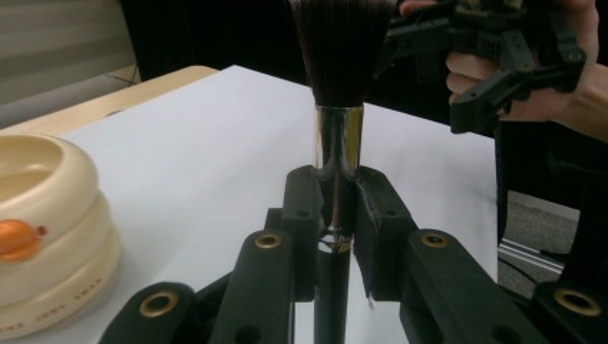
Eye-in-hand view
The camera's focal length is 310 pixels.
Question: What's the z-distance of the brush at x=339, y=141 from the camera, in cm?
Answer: 8.0 cm

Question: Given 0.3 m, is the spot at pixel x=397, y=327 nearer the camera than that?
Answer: yes

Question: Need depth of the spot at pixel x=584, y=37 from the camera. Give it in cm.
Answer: 21.2 cm

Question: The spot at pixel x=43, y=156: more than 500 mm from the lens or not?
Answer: no

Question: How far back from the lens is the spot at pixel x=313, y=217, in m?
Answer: 0.075 m

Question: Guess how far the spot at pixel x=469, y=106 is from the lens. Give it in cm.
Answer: 16.5 cm

